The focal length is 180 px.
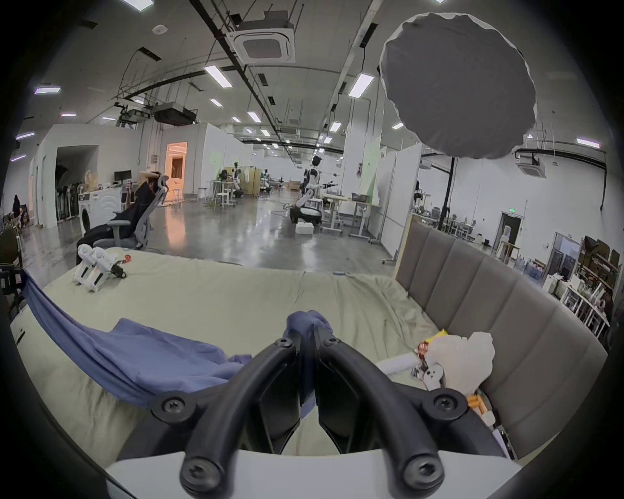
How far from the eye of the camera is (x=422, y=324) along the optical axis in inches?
23.99

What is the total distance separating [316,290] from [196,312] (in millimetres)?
497

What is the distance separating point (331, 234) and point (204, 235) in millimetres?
2311

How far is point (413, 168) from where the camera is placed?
2168 mm

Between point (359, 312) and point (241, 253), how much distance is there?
1.918 meters

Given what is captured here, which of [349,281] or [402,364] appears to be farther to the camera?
[349,281]

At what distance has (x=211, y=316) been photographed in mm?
542

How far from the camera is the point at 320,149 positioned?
634.8 cm

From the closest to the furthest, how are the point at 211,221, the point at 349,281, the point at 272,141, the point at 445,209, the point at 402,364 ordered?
the point at 402,364 < the point at 349,281 < the point at 445,209 < the point at 211,221 < the point at 272,141

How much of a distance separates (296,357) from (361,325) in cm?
60.1

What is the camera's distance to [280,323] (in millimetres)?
578

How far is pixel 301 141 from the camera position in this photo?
6.770 meters

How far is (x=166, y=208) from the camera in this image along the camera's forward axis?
4208 mm

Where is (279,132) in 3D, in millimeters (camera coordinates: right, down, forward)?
(-1318, -4713, 6433)

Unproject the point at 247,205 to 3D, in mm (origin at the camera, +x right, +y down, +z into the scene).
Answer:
(-1972, -1337, 5333)

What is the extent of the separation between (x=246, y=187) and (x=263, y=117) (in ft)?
9.888

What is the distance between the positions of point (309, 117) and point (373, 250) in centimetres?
639.3

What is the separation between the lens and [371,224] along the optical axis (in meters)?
3.941

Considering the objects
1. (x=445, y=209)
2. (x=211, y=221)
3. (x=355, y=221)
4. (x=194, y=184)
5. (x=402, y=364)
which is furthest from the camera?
(x=194, y=184)

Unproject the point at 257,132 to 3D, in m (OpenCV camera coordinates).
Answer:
(-2.184, -4.714, 6.300)

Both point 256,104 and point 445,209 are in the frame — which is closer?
point 445,209

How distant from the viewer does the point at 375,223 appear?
11.936 ft

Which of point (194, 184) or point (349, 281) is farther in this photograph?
point (194, 184)
